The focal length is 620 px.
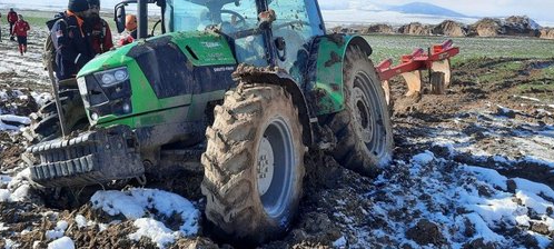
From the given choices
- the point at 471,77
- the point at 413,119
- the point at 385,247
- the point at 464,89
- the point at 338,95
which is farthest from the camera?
the point at 471,77

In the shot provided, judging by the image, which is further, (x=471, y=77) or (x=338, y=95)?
(x=471, y=77)

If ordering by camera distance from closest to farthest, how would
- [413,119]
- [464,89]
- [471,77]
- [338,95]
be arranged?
[338,95]
[413,119]
[464,89]
[471,77]

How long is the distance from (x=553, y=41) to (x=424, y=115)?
3857 centimetres

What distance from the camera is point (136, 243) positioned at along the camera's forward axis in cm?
411

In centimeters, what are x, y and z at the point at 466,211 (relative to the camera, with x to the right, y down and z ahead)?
(163, 75, 532)

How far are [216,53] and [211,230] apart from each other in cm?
163

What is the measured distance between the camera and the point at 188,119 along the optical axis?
4934 millimetres

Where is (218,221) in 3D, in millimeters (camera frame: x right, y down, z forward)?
(-392, 654, 4169)

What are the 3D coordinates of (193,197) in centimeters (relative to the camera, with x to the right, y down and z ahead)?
(-65, 57, 483)

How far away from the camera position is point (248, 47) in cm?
554

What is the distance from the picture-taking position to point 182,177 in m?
4.95

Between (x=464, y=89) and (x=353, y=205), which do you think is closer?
(x=353, y=205)

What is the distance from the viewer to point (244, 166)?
13.4 feet

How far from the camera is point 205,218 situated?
4.41 m

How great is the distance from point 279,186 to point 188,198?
2.36ft

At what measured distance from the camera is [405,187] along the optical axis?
19.5ft

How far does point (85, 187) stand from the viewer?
4.90 m

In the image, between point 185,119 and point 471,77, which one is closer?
point 185,119

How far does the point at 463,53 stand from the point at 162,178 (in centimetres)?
2413

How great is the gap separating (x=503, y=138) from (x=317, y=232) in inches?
208

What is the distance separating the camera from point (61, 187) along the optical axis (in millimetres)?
4778

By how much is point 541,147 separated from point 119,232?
245 inches
